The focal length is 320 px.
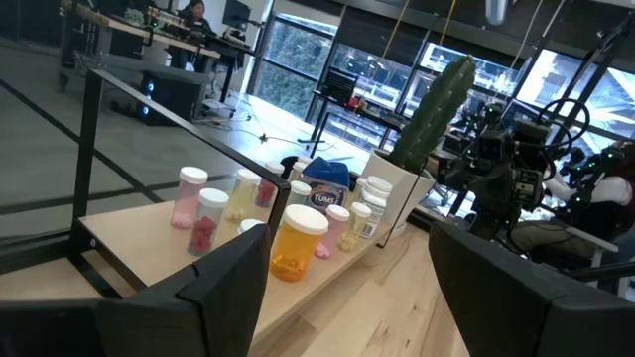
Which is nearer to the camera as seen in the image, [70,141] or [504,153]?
[504,153]

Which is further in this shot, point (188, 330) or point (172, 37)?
point (172, 37)

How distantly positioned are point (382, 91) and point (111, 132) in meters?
3.393

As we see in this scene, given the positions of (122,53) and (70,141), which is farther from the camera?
(122,53)

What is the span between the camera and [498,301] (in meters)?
0.071

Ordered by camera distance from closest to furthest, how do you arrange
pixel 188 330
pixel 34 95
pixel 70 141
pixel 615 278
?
1. pixel 188 330
2. pixel 615 278
3. pixel 70 141
4. pixel 34 95

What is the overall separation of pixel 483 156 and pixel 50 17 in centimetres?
437.0

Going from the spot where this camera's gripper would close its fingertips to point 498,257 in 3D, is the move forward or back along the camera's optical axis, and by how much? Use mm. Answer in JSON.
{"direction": "back", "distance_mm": 33}

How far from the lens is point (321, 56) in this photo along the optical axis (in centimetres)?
478.8

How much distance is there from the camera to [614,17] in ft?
11.834

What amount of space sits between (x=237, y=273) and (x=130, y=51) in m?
3.735

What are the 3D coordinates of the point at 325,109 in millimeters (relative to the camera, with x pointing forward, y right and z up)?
(4558, 76, 1022)

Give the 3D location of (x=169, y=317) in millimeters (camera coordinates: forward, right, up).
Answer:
(49, -23, -21)

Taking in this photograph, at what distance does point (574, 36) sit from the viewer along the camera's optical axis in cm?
377.4

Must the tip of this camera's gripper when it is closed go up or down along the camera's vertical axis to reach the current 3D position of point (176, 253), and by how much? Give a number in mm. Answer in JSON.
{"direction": "down", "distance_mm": 48}

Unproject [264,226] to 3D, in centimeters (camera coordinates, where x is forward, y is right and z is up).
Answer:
(10.3, -1.8, -1.4)

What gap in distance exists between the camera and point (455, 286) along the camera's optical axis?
89mm

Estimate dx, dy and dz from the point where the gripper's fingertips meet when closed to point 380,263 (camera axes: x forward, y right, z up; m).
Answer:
(0.413, 0.087, -0.114)

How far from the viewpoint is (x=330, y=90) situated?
4492mm

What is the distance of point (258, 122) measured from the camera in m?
4.804

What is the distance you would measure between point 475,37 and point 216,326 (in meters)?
5.004

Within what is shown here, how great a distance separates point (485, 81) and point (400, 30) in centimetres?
134.9

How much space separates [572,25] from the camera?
3.764 metres

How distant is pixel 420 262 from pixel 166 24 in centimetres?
358.3

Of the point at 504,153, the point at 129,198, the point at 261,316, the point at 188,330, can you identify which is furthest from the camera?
the point at 129,198

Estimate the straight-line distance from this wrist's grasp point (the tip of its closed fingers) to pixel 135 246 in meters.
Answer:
0.255

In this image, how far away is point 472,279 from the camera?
0.081 m
